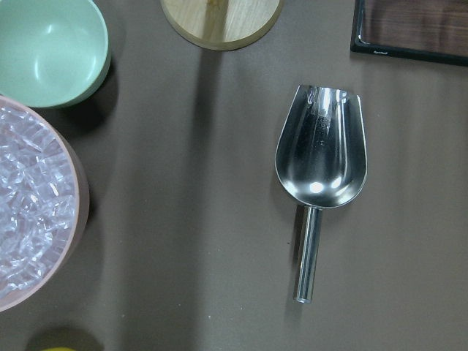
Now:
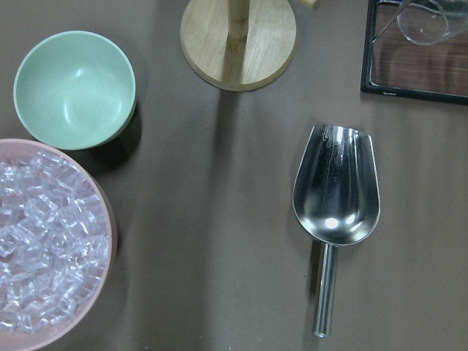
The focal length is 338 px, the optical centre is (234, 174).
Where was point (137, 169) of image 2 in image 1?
[114, 132]
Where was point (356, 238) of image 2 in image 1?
[341, 201]
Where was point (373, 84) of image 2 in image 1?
[363, 42]
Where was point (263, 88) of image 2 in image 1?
[247, 47]
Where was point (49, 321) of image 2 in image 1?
[17, 285]
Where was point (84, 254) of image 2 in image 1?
[51, 215]
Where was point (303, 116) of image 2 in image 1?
[288, 77]
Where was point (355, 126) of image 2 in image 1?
[343, 86]
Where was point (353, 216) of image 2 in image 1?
[339, 180]
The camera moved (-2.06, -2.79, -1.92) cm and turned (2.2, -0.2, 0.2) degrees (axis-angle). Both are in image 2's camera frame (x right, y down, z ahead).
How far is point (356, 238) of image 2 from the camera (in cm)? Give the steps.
Match in image 1: (341, 201)
Lens distortion: small
Without the rotation = (341, 201) rotated by (-2.2, 0.2, -0.2) degrees = (343, 214)
Shift in y = 214 − 238 = -24 px
Pixels from centre = 214 − 174 = 40 px
Depth = (focal length × move down − pixels from centre × move ahead) / shift = (338 × (-2.79) − 40 × (-1.92)) / (-24) = (-943.02 − (-76.8)) / (-24) = -866.22 / (-24) = 36.1 cm
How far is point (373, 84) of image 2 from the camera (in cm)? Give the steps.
Match in image 1: (363, 42)
Lens distortion: small
Without the rotation = (363, 42) rotated by (-2.2, 0.2, -0.2) degrees = (362, 56)
Shift in y = 56 − 84 = -28 px
Pixels from centre = 56 − 174 = -118 px
Depth = (focal length × move down − pixels from centre × move ahead) / shift = (338 × (-2.79) − (-118) × (-1.92)) / (-28) = (-943.02 − 226.56) / (-28) = -1169.58 / (-28) = 41.8 cm
